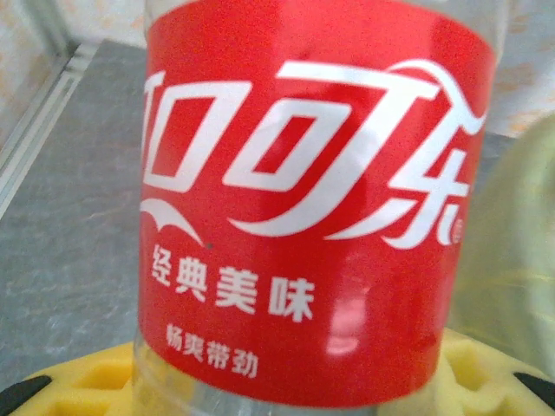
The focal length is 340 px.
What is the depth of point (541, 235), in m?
0.13
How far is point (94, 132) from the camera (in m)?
0.44
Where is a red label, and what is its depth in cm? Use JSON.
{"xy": [313, 127], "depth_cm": 4.8}
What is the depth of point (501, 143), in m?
0.54
